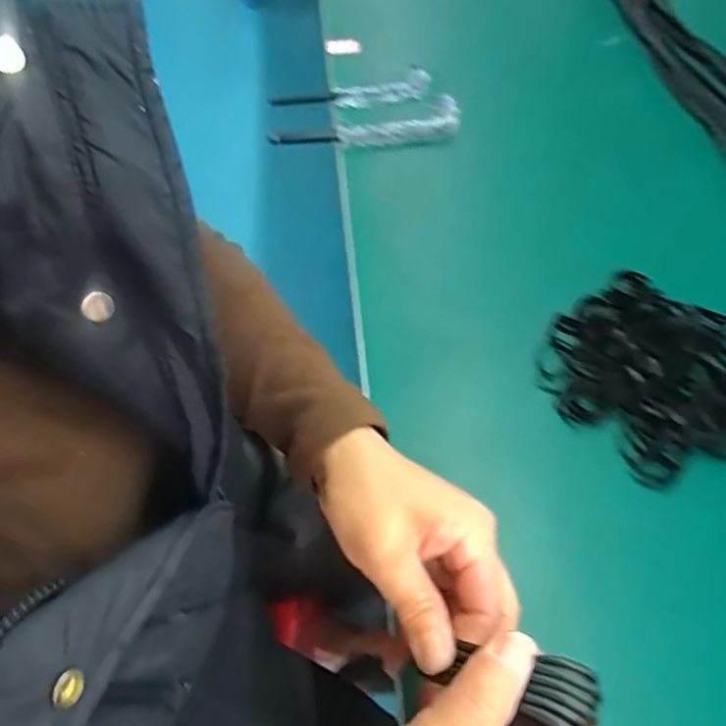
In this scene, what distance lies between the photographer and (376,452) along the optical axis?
0.935ft

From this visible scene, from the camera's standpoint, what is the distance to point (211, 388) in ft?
0.763

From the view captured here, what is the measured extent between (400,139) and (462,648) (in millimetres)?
436

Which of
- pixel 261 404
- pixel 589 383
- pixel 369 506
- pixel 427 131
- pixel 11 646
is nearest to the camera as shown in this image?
pixel 11 646

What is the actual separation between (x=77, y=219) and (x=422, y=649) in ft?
0.706

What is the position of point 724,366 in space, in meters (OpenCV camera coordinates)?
(0.253, 0.002, 0.403)

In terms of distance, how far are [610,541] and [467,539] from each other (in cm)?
17.6

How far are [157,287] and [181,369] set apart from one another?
0.119 ft

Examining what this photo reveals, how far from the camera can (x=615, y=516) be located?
383 mm

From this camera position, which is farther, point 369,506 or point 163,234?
point 369,506

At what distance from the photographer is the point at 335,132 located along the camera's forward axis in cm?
53.6

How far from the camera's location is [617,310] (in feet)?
1.395

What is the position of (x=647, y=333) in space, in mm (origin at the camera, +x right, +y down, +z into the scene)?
(196, -21, 397)

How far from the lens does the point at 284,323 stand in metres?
0.348

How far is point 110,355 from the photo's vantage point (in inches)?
8.25

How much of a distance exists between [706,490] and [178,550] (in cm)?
32.2

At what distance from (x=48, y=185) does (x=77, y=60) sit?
42 mm

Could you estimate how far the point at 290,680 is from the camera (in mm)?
486

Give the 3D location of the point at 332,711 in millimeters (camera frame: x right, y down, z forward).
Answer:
(-26, 290, 479)

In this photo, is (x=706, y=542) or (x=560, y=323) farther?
(x=560, y=323)

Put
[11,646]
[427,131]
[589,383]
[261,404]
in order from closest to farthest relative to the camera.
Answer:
[11,646], [261,404], [589,383], [427,131]

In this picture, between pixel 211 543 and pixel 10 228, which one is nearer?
pixel 10 228

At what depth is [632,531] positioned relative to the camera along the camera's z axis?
375 millimetres
